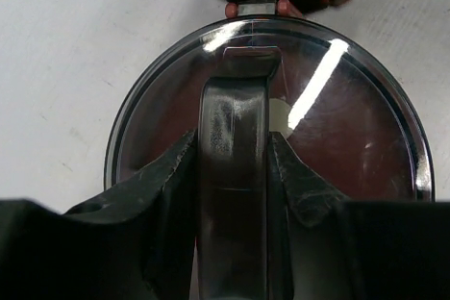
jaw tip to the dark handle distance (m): 0.024
